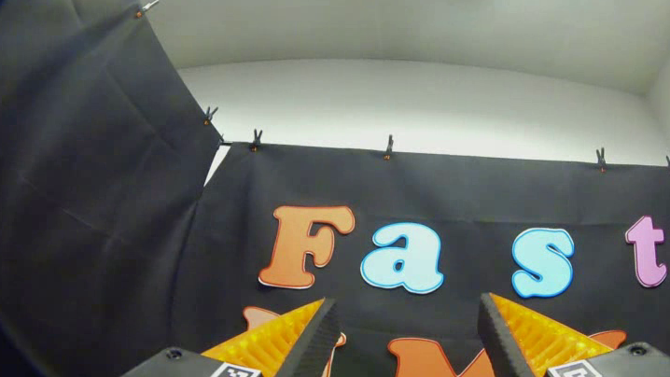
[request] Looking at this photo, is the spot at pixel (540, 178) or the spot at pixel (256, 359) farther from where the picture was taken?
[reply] Farther: the spot at pixel (540, 178)
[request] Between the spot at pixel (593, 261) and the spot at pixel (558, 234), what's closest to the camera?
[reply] The spot at pixel (593, 261) is closest.
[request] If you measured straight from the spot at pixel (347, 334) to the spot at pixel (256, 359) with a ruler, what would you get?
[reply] Looks like 59.3 cm.
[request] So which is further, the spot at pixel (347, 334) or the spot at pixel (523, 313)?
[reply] The spot at pixel (347, 334) is more distant.
